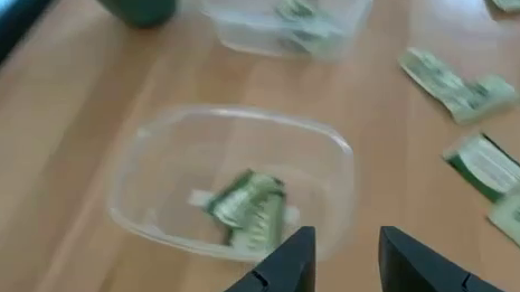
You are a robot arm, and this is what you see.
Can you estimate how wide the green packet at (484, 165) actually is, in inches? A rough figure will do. 2 in.
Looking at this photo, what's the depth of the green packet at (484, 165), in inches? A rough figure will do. 11 in.
